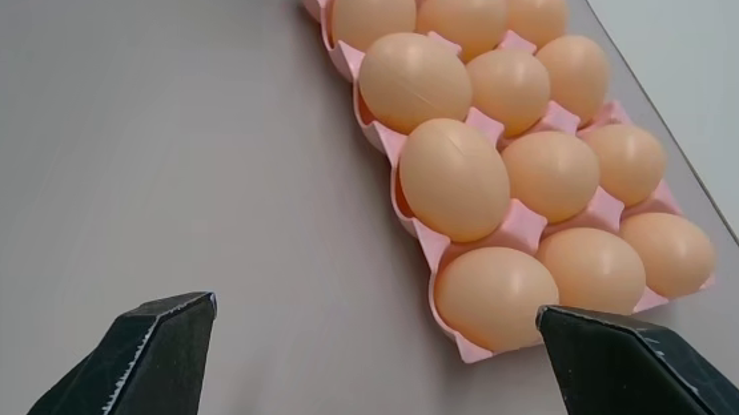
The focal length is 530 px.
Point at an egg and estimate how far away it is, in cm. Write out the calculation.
Pixel: (675, 250)
Edge pixels: (652, 213), (694, 292)
Apparent size = √((694 - 652)² + (292 - 213)²) = 89 px
Actual size ≈ 3.8 cm
Depth = focal length · actual size / apparent size = 530 · 3.8 / 89 = 22.6 cm
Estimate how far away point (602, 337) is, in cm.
8.1
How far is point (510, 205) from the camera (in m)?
0.21
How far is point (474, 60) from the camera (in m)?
0.24
